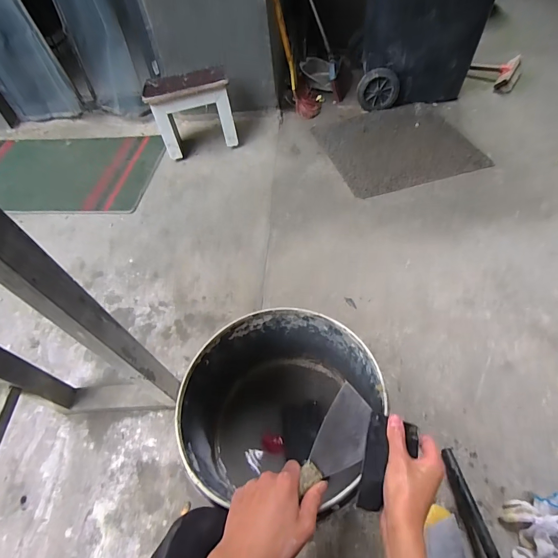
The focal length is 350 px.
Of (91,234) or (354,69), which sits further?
(354,69)

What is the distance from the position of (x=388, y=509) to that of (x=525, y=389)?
0.619 meters

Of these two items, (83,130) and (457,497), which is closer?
(457,497)

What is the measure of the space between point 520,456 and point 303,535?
2.059 feet

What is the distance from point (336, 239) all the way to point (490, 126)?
35.50 inches

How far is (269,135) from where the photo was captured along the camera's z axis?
1.483 meters

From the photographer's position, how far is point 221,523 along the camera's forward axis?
39.2cm

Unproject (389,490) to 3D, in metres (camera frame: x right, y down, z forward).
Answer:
(0.128, 0.246, 0.412)

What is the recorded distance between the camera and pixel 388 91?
59.14 inches

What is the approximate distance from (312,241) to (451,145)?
707 mm

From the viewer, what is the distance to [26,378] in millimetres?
730

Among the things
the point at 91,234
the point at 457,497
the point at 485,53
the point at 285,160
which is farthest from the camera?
the point at 485,53

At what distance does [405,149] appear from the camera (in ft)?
4.445

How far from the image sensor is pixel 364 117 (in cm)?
151.8

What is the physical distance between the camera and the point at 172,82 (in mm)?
1363

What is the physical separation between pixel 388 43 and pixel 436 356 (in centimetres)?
125.1

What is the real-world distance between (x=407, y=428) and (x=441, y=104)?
1.576m

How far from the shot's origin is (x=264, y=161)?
54.28 inches

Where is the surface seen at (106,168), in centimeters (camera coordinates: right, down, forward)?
(-71.4, -45.6, 146.8)

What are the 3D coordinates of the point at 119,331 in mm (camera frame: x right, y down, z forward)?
(-286, 94, 636)

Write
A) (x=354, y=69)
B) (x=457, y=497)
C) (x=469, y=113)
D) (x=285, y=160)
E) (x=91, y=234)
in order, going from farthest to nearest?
1. (x=354, y=69)
2. (x=469, y=113)
3. (x=285, y=160)
4. (x=91, y=234)
5. (x=457, y=497)

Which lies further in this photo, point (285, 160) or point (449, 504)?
point (285, 160)

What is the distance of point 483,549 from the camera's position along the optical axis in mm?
644
